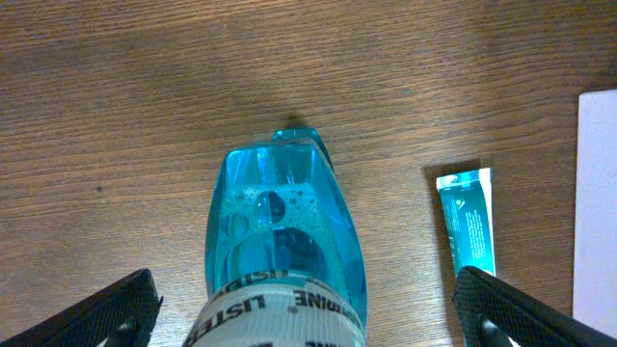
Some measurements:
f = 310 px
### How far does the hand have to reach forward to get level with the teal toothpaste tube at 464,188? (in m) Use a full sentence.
The remaining forward travel before the fingers are even with the teal toothpaste tube at 464,188 is 0.098 meters.

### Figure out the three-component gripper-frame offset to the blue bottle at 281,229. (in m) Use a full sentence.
In the end effector's own frame, reaching the blue bottle at 281,229 takes a move of 0.008 meters to the left, 0.012 meters up and 0.011 meters forward.

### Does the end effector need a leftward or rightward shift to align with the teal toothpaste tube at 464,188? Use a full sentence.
To center on the teal toothpaste tube at 464,188, the arm must translate right.

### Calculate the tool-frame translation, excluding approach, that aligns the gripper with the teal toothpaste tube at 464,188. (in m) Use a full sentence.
To line the gripper up with the teal toothpaste tube at 464,188 in its own frame, it should move 0.096 meters to the right and 0.020 meters down.

